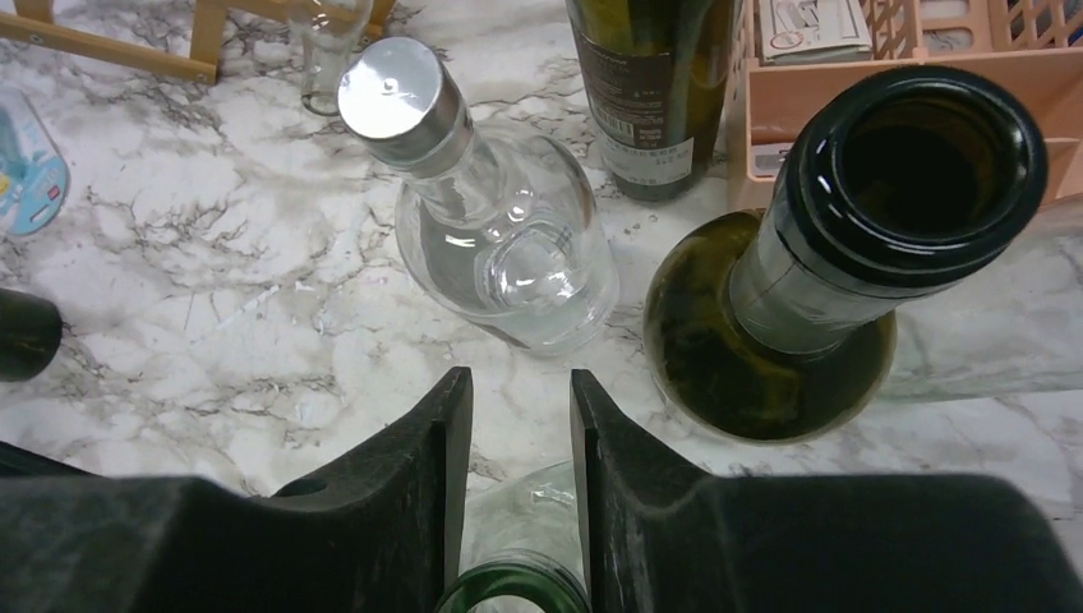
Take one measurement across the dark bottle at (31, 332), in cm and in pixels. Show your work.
Actual size ≈ 6.6 cm
Edges: (31, 295), (31, 377)
Apparent size = 377 - 295 = 82 px
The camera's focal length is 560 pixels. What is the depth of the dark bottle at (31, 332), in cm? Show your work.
Depth = focal length * actual size / apparent size = 560 * 6.6 / 82 = 45.1 cm
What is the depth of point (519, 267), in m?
0.23
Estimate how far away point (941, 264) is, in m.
0.07
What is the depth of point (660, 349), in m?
0.17
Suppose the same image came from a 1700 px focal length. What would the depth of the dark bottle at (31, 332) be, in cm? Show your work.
Depth = focal length * actual size / apparent size = 1700 * 6.6 / 82 = 136.8 cm
